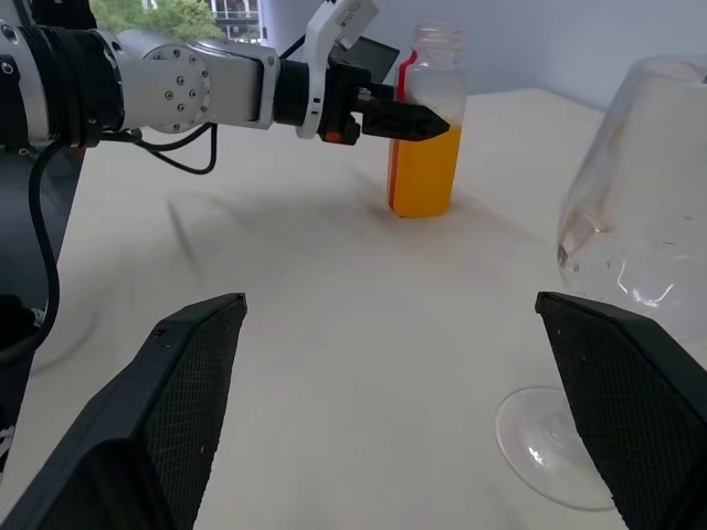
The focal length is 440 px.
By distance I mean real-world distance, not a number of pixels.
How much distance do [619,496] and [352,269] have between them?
0.925 feet

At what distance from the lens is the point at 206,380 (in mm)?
78

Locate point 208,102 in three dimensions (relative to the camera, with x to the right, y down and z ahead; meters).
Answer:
(-0.101, -0.120, 0.321)

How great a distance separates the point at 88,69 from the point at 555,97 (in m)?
0.801

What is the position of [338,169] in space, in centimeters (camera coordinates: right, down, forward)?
(-0.6, -11.1, 50.8)

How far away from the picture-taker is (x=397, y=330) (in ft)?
0.961

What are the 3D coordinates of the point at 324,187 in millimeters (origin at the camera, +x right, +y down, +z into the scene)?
(-21, -83, 470)

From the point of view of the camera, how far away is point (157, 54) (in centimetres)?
28.7

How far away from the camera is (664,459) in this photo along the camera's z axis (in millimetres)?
63

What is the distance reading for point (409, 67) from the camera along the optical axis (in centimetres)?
34.2

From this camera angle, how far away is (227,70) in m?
0.319

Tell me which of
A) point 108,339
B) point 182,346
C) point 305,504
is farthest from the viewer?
point 108,339

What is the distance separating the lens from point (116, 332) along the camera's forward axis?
0.288 metres

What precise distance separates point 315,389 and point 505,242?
0.232m

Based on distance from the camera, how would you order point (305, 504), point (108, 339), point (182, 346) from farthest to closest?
point (108, 339), point (305, 504), point (182, 346)

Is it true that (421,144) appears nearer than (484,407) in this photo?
No

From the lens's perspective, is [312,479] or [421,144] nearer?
[312,479]

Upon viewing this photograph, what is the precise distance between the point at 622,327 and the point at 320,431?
0.184 metres

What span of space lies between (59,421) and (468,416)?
0.226 metres

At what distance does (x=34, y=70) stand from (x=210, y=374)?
0.265 metres

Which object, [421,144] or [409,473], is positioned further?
[421,144]

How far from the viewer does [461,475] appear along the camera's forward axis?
0.691ft

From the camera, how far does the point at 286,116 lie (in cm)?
35.3
